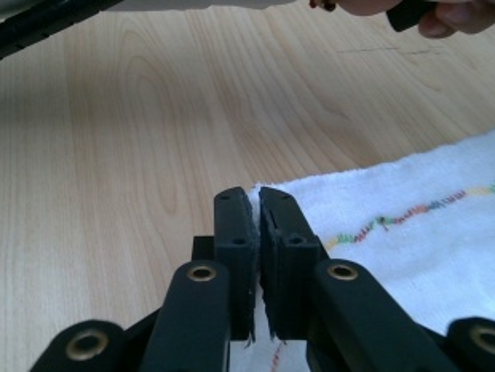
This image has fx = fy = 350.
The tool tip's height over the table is 0.062 metres.
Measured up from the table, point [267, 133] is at 0.000 metres.
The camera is 0.157 metres above the table.
